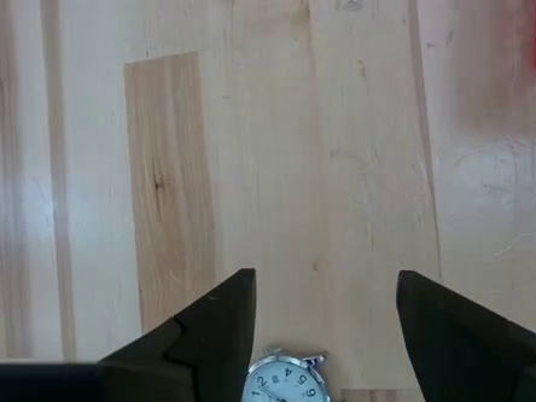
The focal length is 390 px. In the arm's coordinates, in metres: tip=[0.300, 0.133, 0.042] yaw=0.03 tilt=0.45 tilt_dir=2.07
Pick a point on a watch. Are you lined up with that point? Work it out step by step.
Watch: at (287, 395)
Spot straight below the gripper: (345, 270)
Error right in the image ~ -0.023 m
Error up in the image ~ -0.050 m
Image right, in the arm's axes = (cos(yaw), sin(yaw)) = (cos(0.03), sin(0.03)) = (1.000, 0.030)
Image up, in the arm's axes = (-sin(yaw), cos(yaw)) = (-0.030, 1.000)
Move = error right * image right + error up * image up = -0.023 * (1.000, 0.030) + (-0.050) * (-0.030, 1.000) = (-0.021, -0.051) m
Goal = tip + move = (0.300, 0.133) + (-0.021, -0.051) = (0.279, 0.082) m
Length of the move = sqrt((-0.021)**2 + (-0.051)**2) = 0.055 m
Lined up (within 0.02 m)? 0.055 >= 0.02, so no
